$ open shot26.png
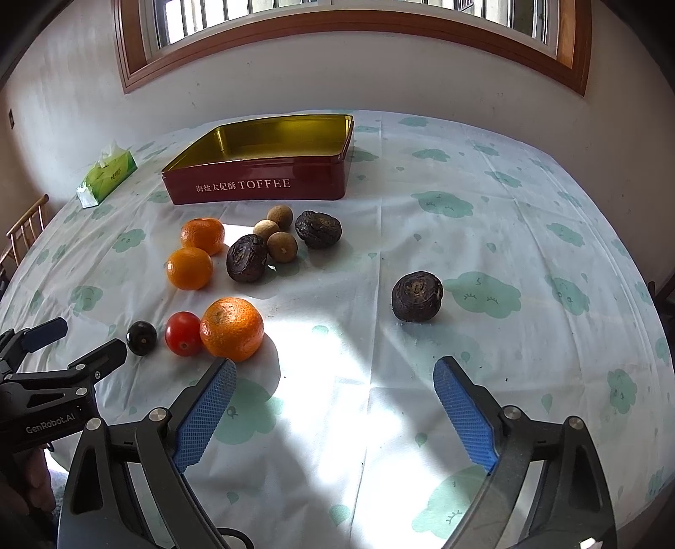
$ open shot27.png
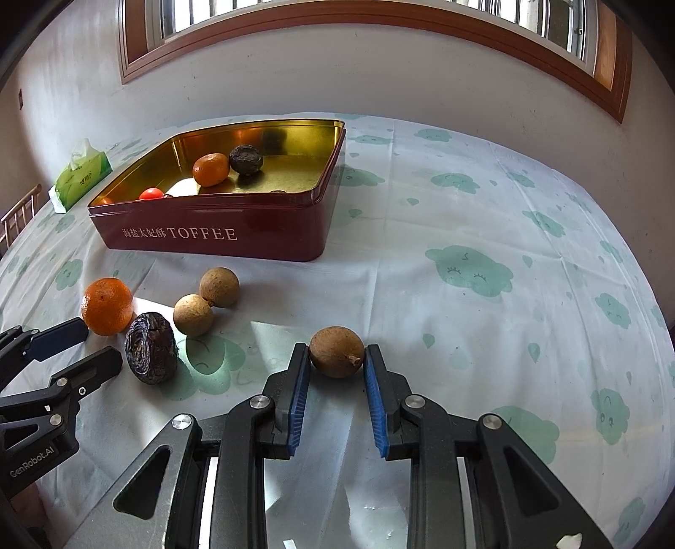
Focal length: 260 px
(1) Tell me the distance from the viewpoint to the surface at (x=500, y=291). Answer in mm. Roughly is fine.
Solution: 158mm
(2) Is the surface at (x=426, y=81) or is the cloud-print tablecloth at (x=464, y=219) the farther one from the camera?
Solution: The surface at (x=426, y=81)
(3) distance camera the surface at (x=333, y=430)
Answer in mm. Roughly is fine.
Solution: 106mm
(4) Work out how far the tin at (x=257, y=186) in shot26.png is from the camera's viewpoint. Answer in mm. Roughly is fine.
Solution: 260mm
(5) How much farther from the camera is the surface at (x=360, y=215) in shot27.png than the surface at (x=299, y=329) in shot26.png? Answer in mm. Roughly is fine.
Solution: 34mm
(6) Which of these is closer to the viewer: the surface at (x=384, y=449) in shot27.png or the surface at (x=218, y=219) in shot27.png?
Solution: The surface at (x=384, y=449) in shot27.png
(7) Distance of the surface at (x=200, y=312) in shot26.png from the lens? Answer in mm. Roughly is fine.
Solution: 183mm
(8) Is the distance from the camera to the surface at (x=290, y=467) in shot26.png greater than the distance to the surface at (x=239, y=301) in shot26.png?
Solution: No
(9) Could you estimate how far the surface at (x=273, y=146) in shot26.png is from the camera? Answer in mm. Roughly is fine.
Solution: 371mm
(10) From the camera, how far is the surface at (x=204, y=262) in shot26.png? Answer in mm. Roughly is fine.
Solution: 186mm
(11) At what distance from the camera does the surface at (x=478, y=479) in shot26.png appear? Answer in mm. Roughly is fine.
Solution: 104mm
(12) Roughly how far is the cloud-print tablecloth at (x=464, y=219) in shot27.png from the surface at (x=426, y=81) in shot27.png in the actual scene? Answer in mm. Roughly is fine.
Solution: 447mm
